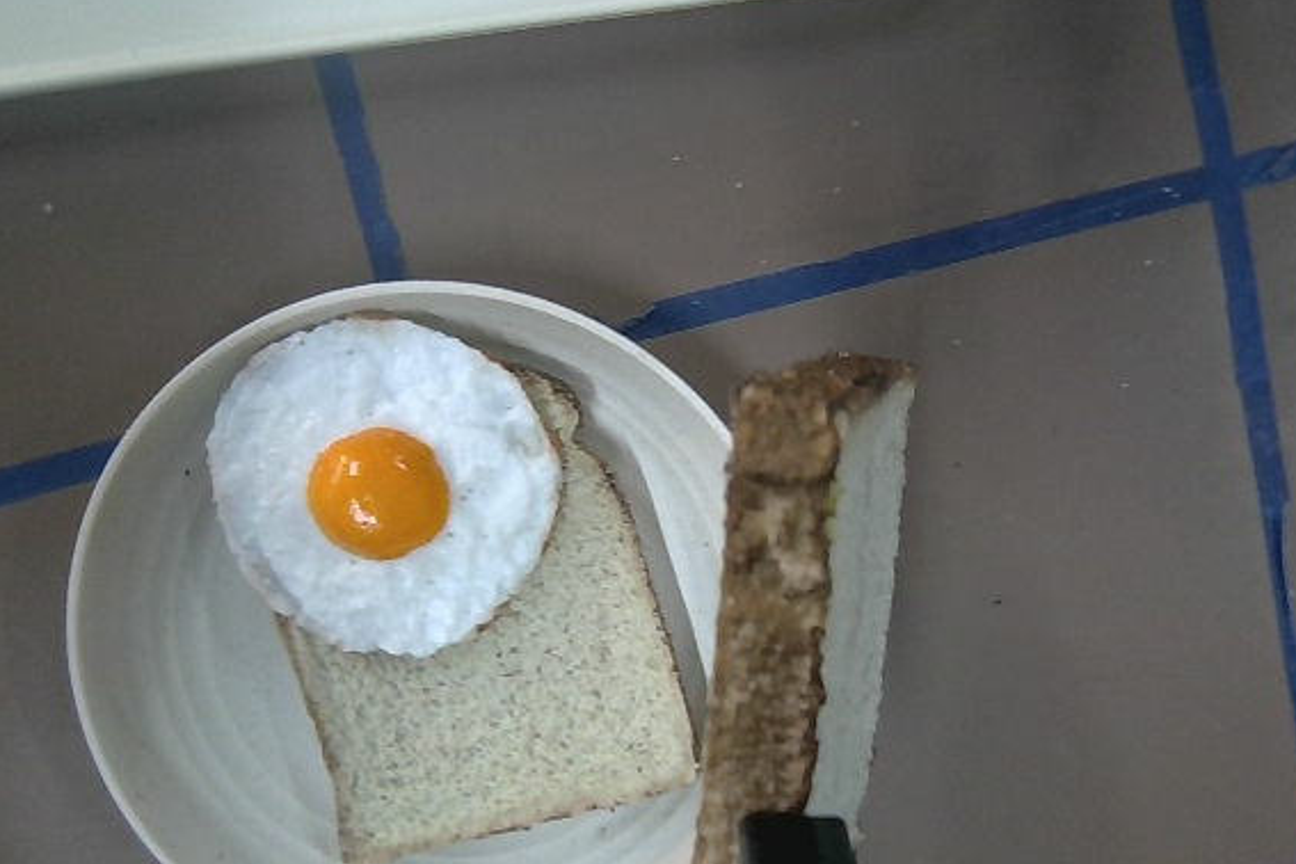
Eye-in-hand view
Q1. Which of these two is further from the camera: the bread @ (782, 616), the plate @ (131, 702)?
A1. plate

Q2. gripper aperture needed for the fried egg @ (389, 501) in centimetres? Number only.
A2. 9.2

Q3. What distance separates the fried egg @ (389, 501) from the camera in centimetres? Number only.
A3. 27.8

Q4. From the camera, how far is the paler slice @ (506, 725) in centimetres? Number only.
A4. 30.5

